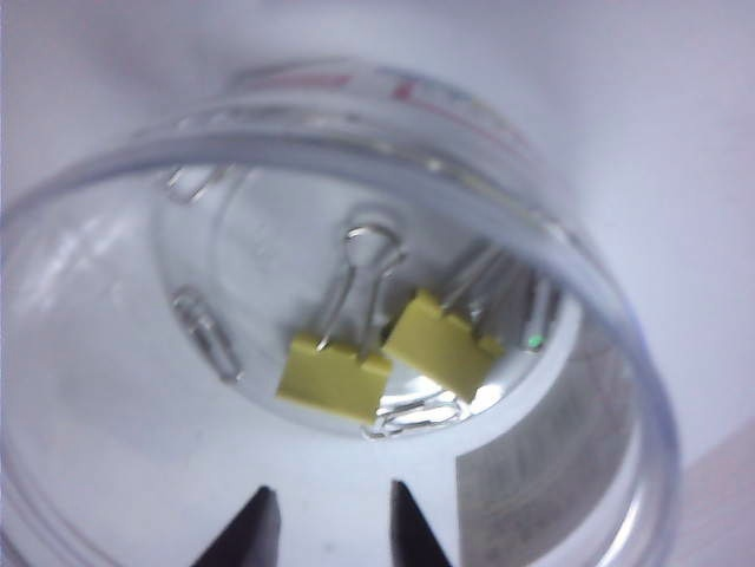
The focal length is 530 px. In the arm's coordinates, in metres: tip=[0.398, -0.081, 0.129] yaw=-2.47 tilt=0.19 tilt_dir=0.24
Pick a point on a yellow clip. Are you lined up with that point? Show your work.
Yellow clip: pixel (431, 339)
Spot straight below the gripper: (376, 380)
Error right in the picture ≈ 0.013 m
Error up in the picture ≈ 0.013 m
Picture right, in the arm's axes = (cos(yaw), sin(yaw)) = (cos(-2.47), sin(-2.47)) = (-0.783, -0.622)
Picture up, in the arm's axes = (-sin(yaw), cos(yaw)) = (0.622, -0.783)
Move = error right * picture right + error up * picture up = 0.013 * (-0.783, -0.622) + 0.013 * (0.622, -0.783) = (-0.002, -0.018) m
Target = tip + move = (0.398, -0.081) + (-0.002, -0.018) = (0.396, -0.099) m
Distance to move = sqrt((-0.002)^2 + (-0.018)^2) = 0.018 m
Lined up (within 0.02 m)? 0.018 < 0.02, so yes
